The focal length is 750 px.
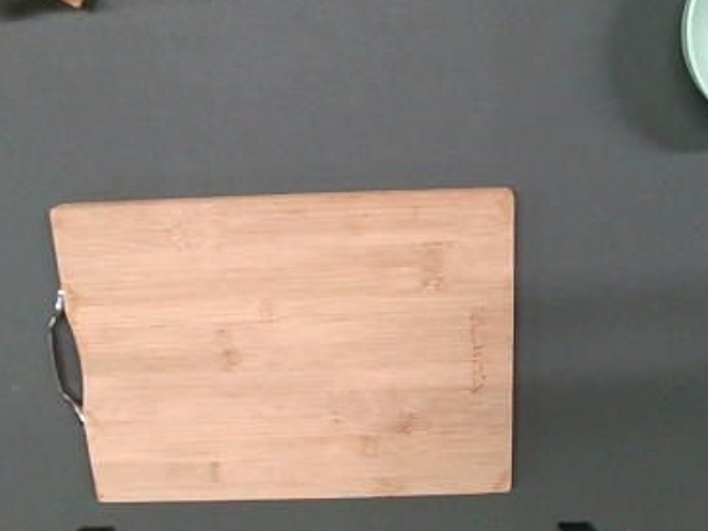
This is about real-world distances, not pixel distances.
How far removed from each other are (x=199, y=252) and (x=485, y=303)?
0.210 m

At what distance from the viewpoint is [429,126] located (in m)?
0.525

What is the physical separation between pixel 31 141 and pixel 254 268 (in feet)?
0.597

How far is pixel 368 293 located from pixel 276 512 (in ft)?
0.670

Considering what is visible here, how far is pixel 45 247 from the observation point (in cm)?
56.0

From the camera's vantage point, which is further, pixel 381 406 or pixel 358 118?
pixel 381 406

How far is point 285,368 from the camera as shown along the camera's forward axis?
559 mm

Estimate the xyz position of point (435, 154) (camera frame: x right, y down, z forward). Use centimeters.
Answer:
(5.8, -7.8, 53.0)

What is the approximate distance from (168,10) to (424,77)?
0.589ft

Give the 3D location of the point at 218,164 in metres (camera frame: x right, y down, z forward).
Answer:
(-0.096, -0.072, 0.539)

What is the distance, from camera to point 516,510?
23.29 inches

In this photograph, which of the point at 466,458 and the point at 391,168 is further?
the point at 466,458

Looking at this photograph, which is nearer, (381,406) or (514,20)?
(514,20)

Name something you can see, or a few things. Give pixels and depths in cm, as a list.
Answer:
- cutting board [283, 343]: 55.5 cm

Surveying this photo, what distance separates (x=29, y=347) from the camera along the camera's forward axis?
0.579 metres

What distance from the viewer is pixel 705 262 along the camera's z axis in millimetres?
537

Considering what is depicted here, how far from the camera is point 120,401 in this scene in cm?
57.4

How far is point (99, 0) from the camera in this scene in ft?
1.696
